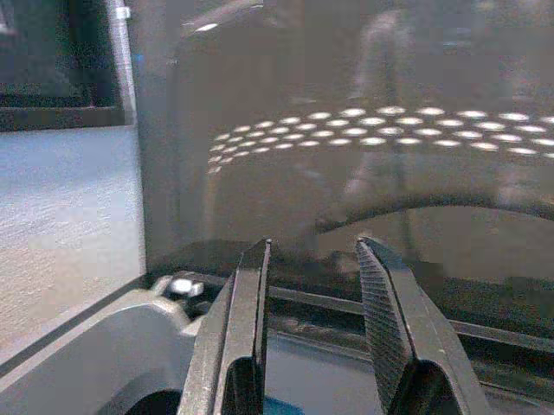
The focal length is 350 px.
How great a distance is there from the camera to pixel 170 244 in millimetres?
382

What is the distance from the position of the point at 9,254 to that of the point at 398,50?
50.3 cm

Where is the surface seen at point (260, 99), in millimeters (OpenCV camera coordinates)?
(-15, -94, 319)

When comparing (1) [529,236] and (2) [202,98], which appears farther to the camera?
(2) [202,98]

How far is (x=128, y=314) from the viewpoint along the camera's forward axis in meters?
0.361

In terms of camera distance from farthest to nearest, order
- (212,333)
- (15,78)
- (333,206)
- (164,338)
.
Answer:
(15,78), (164,338), (333,206), (212,333)

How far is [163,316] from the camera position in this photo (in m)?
0.364

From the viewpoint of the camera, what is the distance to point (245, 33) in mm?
306

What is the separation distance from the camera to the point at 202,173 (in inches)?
13.99

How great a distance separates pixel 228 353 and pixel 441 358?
0.133ft

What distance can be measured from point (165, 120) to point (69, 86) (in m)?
0.250

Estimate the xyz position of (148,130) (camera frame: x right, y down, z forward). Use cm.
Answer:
(-13.6, -7.5, 36.4)

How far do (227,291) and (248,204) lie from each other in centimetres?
26.9

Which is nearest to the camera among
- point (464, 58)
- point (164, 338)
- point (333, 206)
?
point (464, 58)

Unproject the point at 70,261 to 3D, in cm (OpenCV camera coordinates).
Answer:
(-31.4, 9.0, 52.2)

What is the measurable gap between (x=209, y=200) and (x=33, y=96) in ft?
1.041

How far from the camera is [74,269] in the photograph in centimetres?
52.9

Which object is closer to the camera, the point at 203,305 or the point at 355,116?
the point at 355,116

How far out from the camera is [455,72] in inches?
10.58

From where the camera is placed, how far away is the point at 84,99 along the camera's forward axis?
516 millimetres

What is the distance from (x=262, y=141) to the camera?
32.8cm

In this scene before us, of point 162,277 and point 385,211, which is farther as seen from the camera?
point 162,277

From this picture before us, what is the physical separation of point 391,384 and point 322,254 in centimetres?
25.8
